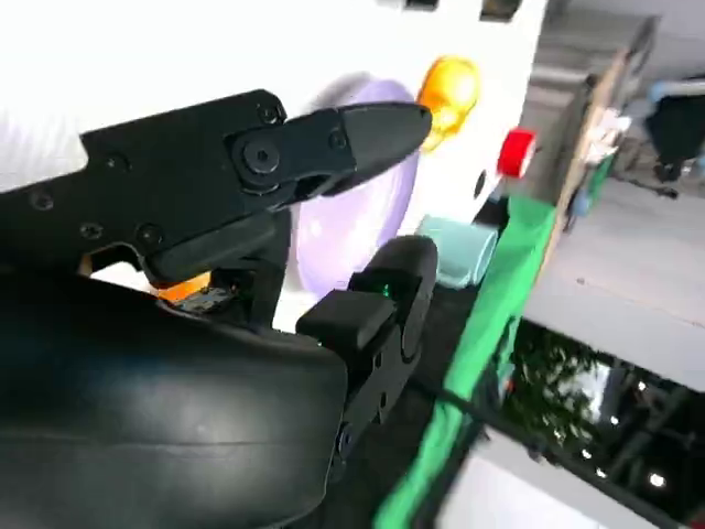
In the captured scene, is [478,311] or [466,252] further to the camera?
[478,311]

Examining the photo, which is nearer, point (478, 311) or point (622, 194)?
point (478, 311)

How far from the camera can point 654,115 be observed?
80.32 inches

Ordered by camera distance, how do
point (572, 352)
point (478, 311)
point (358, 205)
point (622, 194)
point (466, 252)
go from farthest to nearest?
point (572, 352) → point (622, 194) → point (478, 311) → point (466, 252) → point (358, 205)

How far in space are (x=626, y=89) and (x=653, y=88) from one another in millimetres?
289

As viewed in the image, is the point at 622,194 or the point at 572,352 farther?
the point at 572,352

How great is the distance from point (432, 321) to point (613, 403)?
4.385 m

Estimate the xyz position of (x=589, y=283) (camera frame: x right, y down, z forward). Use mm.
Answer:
(1256, 82, 2273)

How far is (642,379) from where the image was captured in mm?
4313

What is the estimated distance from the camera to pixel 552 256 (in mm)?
2396

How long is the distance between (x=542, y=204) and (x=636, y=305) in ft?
4.786

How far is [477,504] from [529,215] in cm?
153.2

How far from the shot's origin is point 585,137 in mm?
1549

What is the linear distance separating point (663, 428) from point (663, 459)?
281mm

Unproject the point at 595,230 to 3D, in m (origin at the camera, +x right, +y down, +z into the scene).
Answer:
(1.405, -0.218, 2.484)

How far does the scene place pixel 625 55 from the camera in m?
1.597

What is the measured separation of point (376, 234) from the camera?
1.474ft

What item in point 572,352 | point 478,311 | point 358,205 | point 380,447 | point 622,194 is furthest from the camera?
point 572,352

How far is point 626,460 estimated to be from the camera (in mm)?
4125

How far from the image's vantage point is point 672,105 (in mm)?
1967

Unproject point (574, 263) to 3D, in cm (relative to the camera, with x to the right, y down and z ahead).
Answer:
(121.6, -2.4, 235.7)

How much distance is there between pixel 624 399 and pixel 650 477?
0.717m

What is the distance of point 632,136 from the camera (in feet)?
7.361
